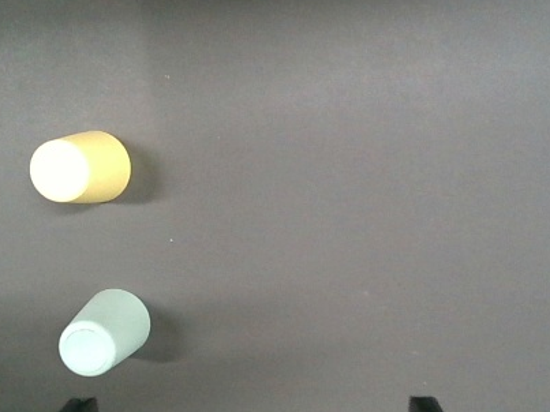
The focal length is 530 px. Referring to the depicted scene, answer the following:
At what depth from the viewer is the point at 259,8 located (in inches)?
21.21

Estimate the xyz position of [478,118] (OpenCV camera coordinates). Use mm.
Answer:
(208, -90, 542)

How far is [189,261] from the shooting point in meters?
0.57

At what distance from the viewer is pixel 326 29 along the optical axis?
1.766ft

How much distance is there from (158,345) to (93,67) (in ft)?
1.01

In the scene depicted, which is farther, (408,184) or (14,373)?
(14,373)

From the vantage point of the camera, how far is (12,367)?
0.60 metres

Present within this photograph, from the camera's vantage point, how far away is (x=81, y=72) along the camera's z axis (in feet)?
1.82

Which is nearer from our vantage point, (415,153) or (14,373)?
(415,153)

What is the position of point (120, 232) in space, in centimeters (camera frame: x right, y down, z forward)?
(-16.7, 2.9, 57.2)

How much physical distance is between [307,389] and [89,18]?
459 millimetres

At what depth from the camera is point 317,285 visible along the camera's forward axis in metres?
0.57

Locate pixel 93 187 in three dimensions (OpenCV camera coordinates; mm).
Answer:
(-172, -17, 502)

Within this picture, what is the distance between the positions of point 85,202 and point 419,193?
34.0 cm

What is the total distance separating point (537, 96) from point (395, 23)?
0.16 meters

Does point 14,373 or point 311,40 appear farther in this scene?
point 14,373

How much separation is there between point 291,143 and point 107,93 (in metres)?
0.20

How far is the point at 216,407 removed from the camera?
592mm

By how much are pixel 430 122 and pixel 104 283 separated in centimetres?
38.9

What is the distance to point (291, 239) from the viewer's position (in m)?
0.56

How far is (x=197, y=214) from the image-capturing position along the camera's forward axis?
1.857ft
